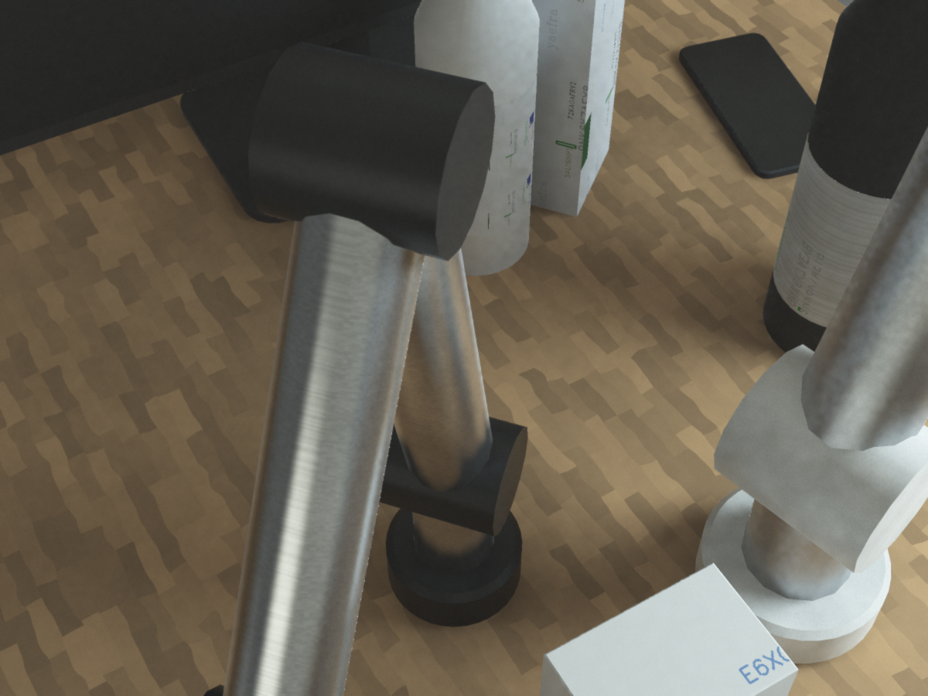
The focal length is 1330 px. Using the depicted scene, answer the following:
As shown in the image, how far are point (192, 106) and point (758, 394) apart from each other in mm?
553

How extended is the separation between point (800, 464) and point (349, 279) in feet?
0.98

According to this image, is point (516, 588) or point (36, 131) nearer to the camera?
point (516, 588)

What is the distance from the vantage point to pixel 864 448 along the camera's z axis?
0.63 meters

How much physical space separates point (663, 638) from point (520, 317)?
0.36m

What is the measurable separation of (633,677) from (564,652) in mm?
31

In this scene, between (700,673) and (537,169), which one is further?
(537,169)

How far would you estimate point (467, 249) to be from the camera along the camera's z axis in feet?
2.96

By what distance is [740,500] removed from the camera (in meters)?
0.76

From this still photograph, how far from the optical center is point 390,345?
17.39 inches

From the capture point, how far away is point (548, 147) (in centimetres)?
91.7

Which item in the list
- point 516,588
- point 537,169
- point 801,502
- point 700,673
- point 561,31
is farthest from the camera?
point 537,169

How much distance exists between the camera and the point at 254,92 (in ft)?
3.39

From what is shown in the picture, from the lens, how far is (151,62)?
0.90 meters

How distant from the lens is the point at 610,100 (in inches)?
37.54

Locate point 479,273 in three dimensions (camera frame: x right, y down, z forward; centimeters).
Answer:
(1.0, -5.2, 92.0)

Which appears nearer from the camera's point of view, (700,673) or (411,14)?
(700,673)

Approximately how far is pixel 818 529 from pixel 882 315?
0.11 m

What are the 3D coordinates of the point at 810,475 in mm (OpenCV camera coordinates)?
(166, 61, 636)

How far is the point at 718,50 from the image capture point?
1.07 metres

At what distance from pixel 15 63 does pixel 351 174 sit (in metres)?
0.52

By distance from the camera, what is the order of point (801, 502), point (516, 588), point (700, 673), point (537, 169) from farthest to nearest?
point (537, 169) → point (516, 588) → point (801, 502) → point (700, 673)

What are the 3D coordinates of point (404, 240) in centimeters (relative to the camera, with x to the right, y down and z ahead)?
(-1.9, -3.4, 42.2)
